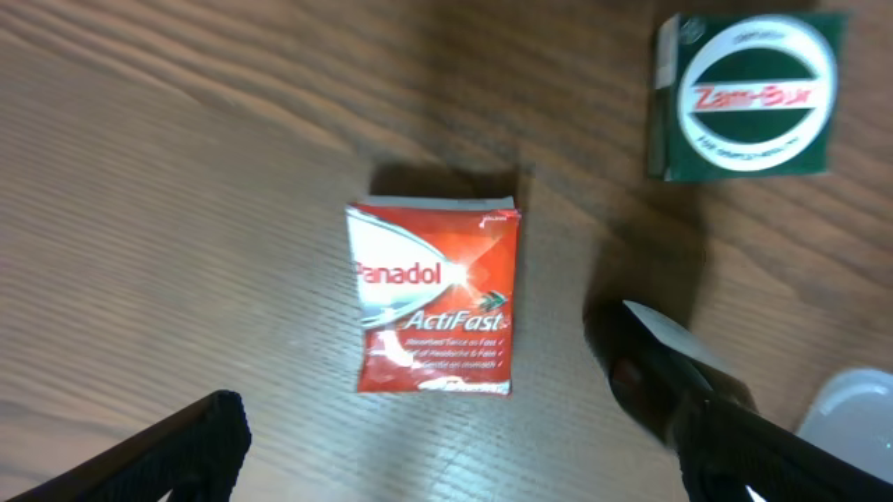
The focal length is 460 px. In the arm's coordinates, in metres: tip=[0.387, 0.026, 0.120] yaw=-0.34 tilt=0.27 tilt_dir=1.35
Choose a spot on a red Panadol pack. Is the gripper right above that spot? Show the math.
Red Panadol pack: at (433, 244)
Spot straight below the gripper: (455, 291)
Gap right in the picture ≈ -0.009 m
Gap up in the picture ≈ 0.020 m
Picture right, in the arm's axes = (cos(yaw), sin(yaw)) = (cos(-0.34), sin(-0.34)) = (0.943, -0.333)
Picture up, in the arm's axes = (-sin(yaw), cos(yaw)) = (0.333, 0.943)
Move = gap right × picture right + gap up × picture up = -0.009 × (0.943, -0.333) + 0.020 × (0.333, 0.943) = (-0.002, 0.022) m
New position = tip + move = (0.387, 0.026) + (-0.002, 0.022) = (0.385, 0.048) m
Distance to move = √((-0.002)² + 0.022²) = 0.022 m
Lined up (within 0.02 m)? 0.022 ≥ 0.02, so no
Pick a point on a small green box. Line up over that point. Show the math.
Small green box: at (745, 71)
Spot straight below the gripper: (455, 291)
Gap right in the picture ≈ 0.110 m
Gap up in the picture ≈ 0.089 m
Picture right, in the arm's axes = (cos(yaw), sin(yaw)) = (cos(-0.34), sin(-0.34)) = (0.943, -0.333)
Picture up, in the arm's axes = (-sin(yaw), cos(yaw)) = (0.333, 0.943)
Move = gap right × picture right + gap up × picture up = 0.110 × (0.943, -0.333) + 0.089 × (0.333, 0.943) = (0.133, 0.047) m
New position = tip + move = (0.387, 0.026) + (0.133, 0.047) = (0.520, 0.073) m
Distance to move = √(0.133² + 0.047²) = 0.141 m
Lined up to begin with (within 0.02 m)? 0.141 ≥ 0.02, so no
